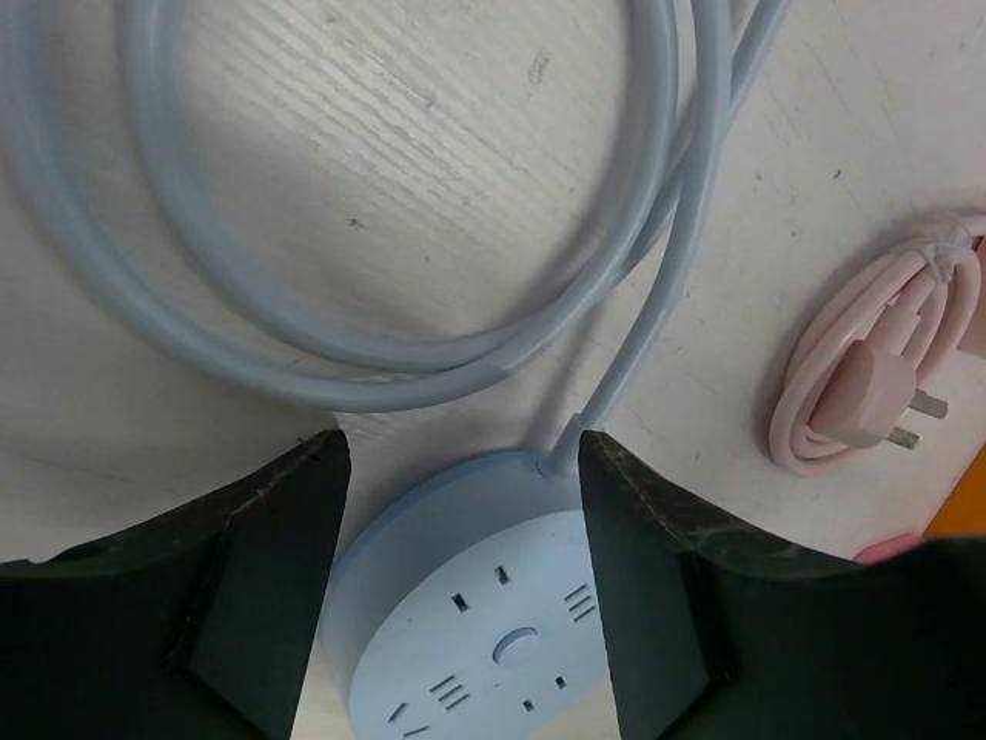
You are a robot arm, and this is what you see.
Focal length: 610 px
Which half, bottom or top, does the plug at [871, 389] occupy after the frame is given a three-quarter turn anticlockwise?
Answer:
bottom
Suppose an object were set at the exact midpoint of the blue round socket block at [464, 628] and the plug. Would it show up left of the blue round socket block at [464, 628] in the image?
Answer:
no
